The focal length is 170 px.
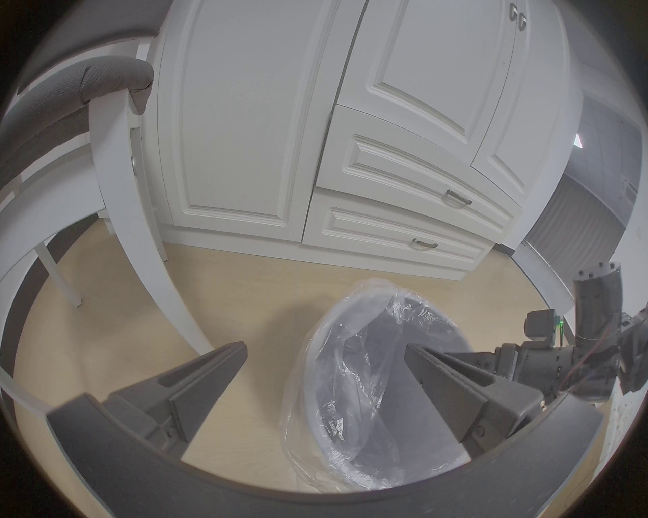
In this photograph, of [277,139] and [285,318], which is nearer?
[277,139]

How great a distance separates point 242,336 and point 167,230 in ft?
1.376

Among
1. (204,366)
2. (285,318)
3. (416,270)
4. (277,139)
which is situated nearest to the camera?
(204,366)

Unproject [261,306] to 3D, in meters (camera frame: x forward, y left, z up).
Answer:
(0.422, 0.157, -0.119)

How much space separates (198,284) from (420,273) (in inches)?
30.46

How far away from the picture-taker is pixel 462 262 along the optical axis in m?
0.628

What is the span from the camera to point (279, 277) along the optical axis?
0.508m

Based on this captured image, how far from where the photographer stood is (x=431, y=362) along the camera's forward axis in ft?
0.217

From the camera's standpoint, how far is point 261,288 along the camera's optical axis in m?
0.462

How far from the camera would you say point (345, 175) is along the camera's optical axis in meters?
0.373

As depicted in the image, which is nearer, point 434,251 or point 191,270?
point 191,270

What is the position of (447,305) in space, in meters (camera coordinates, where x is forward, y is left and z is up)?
(0.591, -0.490, -0.181)

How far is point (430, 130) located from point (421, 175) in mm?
112

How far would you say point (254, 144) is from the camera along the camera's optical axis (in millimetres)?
320

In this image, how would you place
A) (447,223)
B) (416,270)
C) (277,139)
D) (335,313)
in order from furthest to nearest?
1. (416,270)
2. (447,223)
3. (277,139)
4. (335,313)

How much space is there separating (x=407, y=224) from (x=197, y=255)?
65.6cm

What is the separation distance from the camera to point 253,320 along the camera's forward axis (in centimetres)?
38.9

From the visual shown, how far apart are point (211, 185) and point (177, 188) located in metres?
0.102

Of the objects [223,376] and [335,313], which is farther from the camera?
[335,313]

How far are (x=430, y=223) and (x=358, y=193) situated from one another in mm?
264

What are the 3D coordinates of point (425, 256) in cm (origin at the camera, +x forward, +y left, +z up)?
(58.8, -37.3, 1.2)

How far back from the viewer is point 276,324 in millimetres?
397

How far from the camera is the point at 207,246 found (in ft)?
1.652
